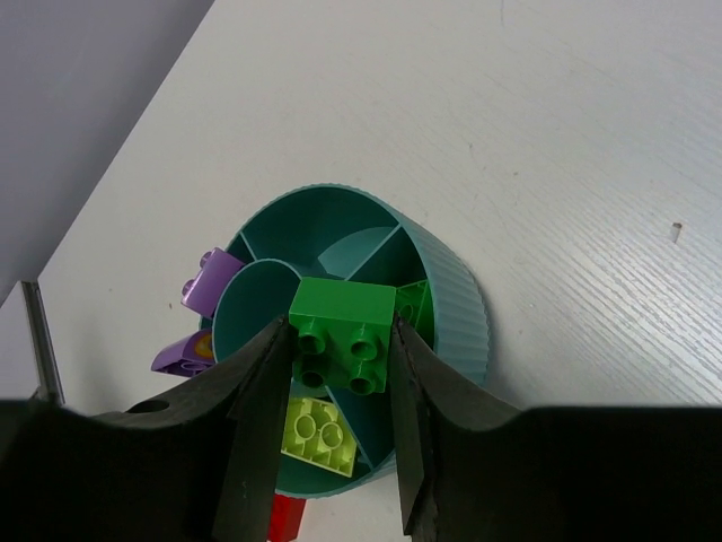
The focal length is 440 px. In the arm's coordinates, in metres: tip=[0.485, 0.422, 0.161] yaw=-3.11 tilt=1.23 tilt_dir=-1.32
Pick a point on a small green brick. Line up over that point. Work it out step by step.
Small green brick: at (414, 305)
Spot straight below the gripper: (342, 327)
Offset right in the image ~ -0.001 m
Offset up in the image ~ 0.019 m
Image right, in the arm's axes = (cos(yaw), sin(yaw)) = (cos(-3.11), sin(-3.11)) = (-1.000, -0.032)
Image up, in the arm's axes = (-sin(yaw), cos(yaw)) = (0.032, -1.000)
Move = offset right * image right + offset up * image up = -0.001 * (-1.000, -0.032) + 0.019 * (0.032, -1.000) = (0.002, -0.019) m
Target = tip + move = (0.485, 0.422) + (0.002, -0.019) = (0.487, 0.403) m
Length of the move = sqrt(0.002**2 + (-0.019)**2) = 0.019 m
Lined up before the move (within 0.02 m)? 0.019 < 0.02, so yes
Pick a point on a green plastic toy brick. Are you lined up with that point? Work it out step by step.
Green plastic toy brick: at (317, 435)
Spot straight below the gripper: (342, 327)
Offset right in the image ~ -0.061 m
Offset up in the image ~ -0.040 m
Image right, in the arm's axes = (cos(yaw), sin(yaw)) = (cos(-3.11), sin(-3.11)) = (-1.000, -0.032)
Image up, in the arm's axes = (-sin(yaw), cos(yaw)) = (0.032, -1.000)
Move = offset right * image right + offset up * image up = -0.061 * (-1.000, -0.032) + (-0.040) * (0.032, -1.000) = (0.060, 0.042) m
Target = tip + move = (0.485, 0.422) + (0.060, 0.042) = (0.545, 0.464) m
Length of the move = sqrt(0.060**2 + 0.042**2) = 0.073 m
Lined up (within 0.02 m)? 0.073 >= 0.02, so no
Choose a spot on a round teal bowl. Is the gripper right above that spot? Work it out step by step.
Round teal bowl: at (322, 230)
Spot straight below the gripper: (342, 327)
Offset right in the image ~ -0.074 m
Offset up in the image ~ 0.078 m
Image right, in the arm's axes = (cos(yaw), sin(yaw)) = (cos(-3.11), sin(-3.11)) = (-1.000, -0.032)
Image up, in the arm's axes = (-sin(yaw), cos(yaw)) = (0.032, -1.000)
Move = offset right * image right + offset up * image up = -0.074 * (-1.000, -0.032) + 0.078 * (0.032, -1.000) = (0.076, -0.076) m
Target = tip + move = (0.485, 0.422) + (0.076, -0.076) = (0.561, 0.346) m
Length of the move = sqrt(0.076**2 + (-0.076)**2) = 0.107 m
Lined up (within 0.02 m)? 0.107 >= 0.02, so no
